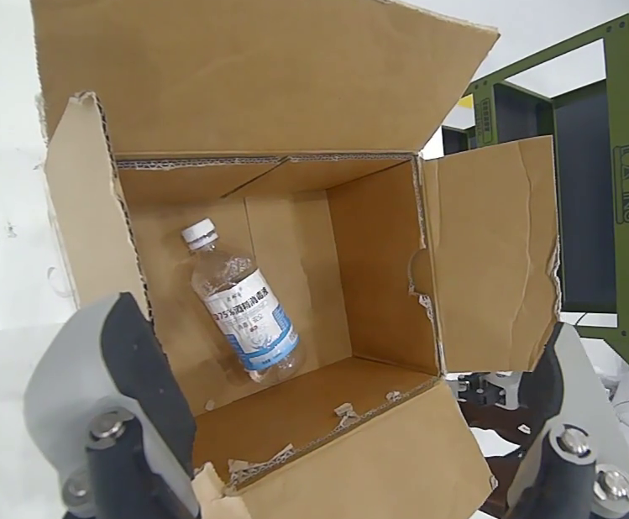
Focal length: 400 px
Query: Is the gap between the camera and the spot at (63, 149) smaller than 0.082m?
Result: Nope.
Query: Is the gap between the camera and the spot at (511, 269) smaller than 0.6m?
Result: Yep.
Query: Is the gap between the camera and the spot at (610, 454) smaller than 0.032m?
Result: Nope.
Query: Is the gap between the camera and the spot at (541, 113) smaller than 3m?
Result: Yep.
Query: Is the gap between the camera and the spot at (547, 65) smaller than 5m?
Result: Yep.
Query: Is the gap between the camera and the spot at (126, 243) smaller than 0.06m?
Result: Nope.
